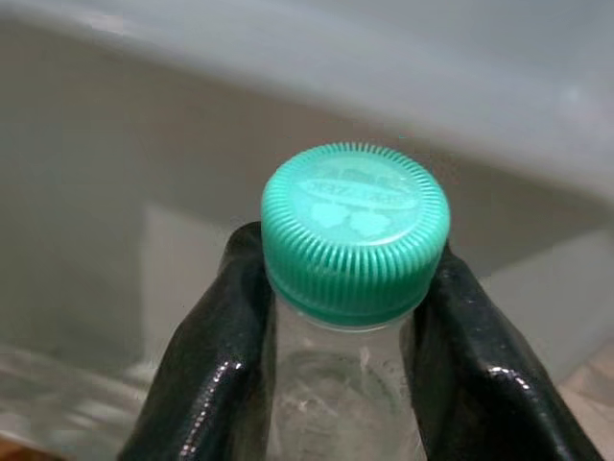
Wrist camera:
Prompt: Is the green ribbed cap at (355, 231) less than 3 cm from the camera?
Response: no

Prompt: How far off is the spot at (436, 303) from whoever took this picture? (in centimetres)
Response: I'd estimate 7 cm.

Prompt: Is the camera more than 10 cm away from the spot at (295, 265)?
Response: no

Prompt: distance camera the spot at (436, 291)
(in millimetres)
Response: Estimated at 69 mm.

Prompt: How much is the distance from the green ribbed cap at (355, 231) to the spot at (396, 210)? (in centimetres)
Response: I get 1 cm.

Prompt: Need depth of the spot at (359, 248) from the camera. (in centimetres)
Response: Estimated at 6 cm.

